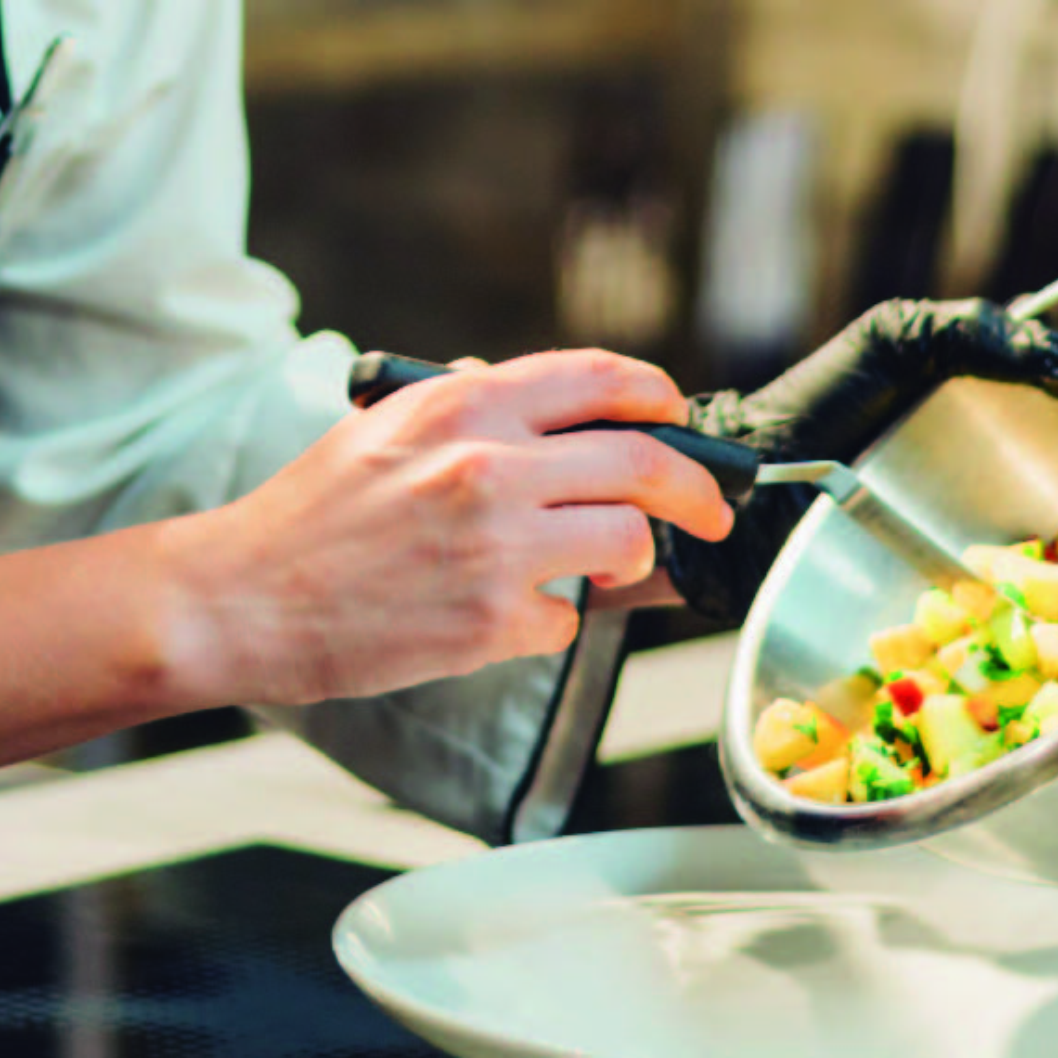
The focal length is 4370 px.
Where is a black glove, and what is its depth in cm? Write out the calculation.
Pixel: (852, 422)
Endpoints: (663, 550), (1008, 314)
Size in pixels = sqrt((1008 - 663)^2 + (550 - 314)^2) = 418 px
Actual size ≈ 16.0 cm
Depth = focal length * actual size / size in pixels = 4370 * 16.0 / 418 = 167.3 cm
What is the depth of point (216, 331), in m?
1.915
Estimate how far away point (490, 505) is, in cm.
147.2
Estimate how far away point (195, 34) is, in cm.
189.6
